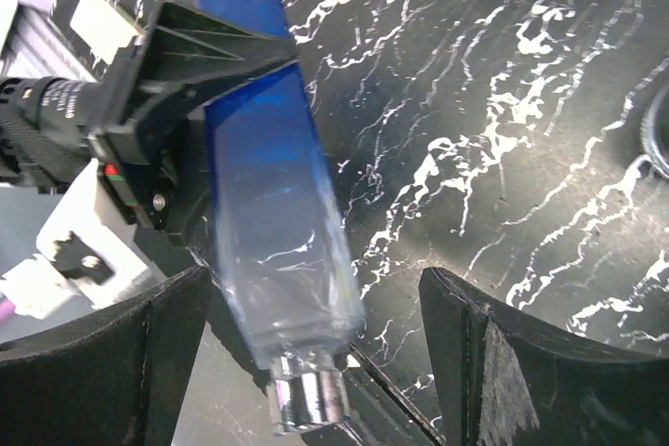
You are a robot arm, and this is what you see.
What is the lateral distance, with direction, from the gripper tips to the silver cap at (308, 395)? Measure in inches. Use signs: + is left.
0.2

